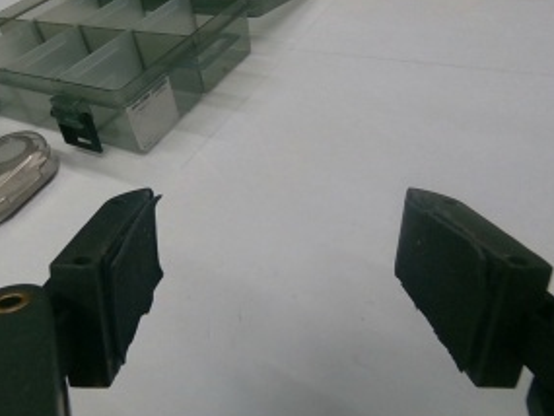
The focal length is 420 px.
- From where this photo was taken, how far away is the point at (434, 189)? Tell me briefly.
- About 193 mm.
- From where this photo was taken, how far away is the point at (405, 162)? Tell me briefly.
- About 207 mm.
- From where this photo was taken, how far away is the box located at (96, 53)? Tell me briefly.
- About 235 mm.
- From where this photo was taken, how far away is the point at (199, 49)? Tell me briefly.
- About 239 mm.
